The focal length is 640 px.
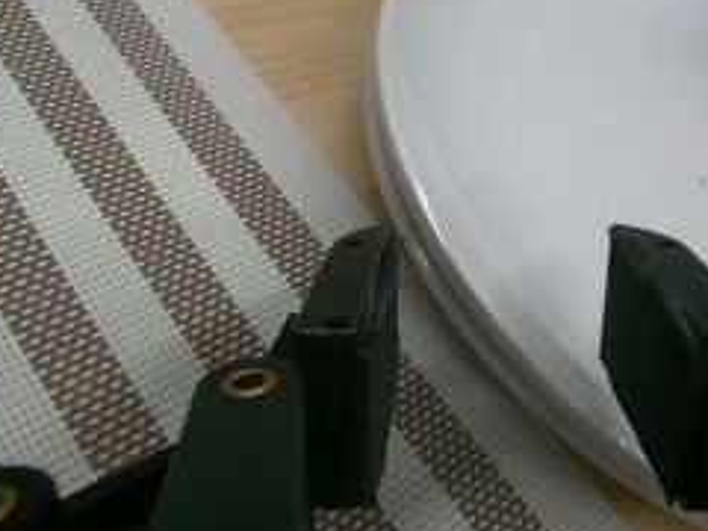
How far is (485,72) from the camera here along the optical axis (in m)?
0.156

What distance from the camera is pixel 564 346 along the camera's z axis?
10.5 cm

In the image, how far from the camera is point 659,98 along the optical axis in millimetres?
175

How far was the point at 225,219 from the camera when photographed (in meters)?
0.138

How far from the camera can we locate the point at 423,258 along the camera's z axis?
0.114 m

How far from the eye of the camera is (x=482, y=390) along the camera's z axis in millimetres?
130

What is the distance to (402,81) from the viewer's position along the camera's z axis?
124mm

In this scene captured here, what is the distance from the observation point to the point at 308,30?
0.576ft

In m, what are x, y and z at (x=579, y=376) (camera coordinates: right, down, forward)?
(0.037, 0.018, 0.101)

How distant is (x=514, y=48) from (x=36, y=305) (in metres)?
0.124

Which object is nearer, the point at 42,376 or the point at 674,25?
the point at 42,376

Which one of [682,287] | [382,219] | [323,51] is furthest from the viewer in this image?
[323,51]

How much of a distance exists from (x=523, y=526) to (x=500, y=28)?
12.1 cm

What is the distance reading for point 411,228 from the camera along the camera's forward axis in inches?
4.55

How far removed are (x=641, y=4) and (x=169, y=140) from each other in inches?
5.73

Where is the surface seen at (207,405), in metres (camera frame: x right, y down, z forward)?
(-0.014, 0.014, 0.067)

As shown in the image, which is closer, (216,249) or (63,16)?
(216,249)

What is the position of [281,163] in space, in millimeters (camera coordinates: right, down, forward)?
(-16, -23, 149)

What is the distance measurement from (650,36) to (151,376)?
16.7 centimetres

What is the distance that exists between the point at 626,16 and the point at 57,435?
0.181 m

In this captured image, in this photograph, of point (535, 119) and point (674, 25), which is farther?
point (674, 25)

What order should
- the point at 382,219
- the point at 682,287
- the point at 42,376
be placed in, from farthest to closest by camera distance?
1. the point at 382,219
2. the point at 42,376
3. the point at 682,287

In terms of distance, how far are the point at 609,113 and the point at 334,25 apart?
0.263 ft
